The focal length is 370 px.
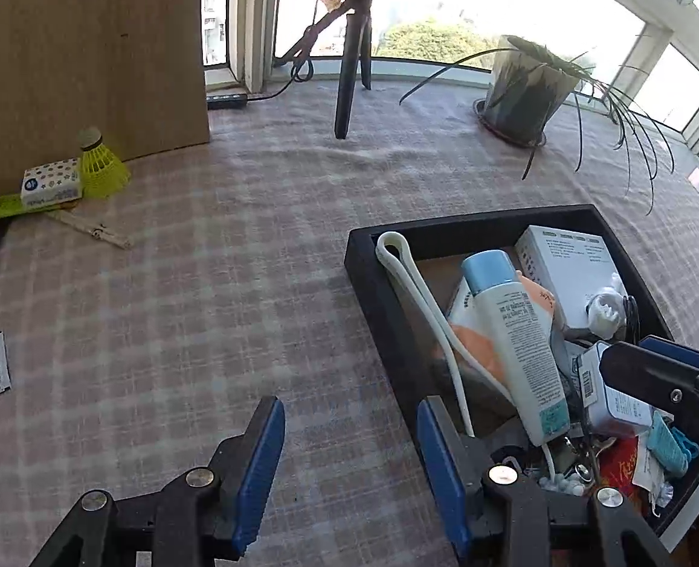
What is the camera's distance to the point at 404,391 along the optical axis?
0.24 m

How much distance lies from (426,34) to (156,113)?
42.8cm

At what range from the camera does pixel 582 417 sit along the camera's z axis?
211mm

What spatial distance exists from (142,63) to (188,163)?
12.3 centimetres

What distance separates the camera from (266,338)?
265 millimetres

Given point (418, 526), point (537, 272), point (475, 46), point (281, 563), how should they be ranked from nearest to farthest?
1. point (281, 563)
2. point (418, 526)
3. point (537, 272)
4. point (475, 46)

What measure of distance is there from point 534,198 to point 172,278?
40.8 cm

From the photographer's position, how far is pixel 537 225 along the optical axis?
336 millimetres

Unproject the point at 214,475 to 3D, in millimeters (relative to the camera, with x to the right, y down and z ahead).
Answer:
(-32, 44, 74)

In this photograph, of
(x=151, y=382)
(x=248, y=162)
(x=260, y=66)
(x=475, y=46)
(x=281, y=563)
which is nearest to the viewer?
(x=281, y=563)

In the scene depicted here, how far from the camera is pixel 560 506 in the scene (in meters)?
0.07

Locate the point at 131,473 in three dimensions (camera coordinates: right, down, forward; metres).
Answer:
(-0.147, 0.125, 0.194)

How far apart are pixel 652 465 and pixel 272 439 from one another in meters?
0.31

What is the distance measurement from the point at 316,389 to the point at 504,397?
129 mm

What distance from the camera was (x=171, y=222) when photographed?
308 millimetres

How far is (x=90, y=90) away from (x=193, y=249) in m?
0.21

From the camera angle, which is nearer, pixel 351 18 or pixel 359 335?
pixel 359 335

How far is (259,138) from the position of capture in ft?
1.27

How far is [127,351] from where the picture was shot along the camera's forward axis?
239 millimetres

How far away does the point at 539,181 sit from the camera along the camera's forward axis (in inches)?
17.22

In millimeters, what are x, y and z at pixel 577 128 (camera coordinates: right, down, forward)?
(445, -314, 585)

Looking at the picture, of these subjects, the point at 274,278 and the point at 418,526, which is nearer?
the point at 418,526

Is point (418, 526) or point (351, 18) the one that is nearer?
point (418, 526)
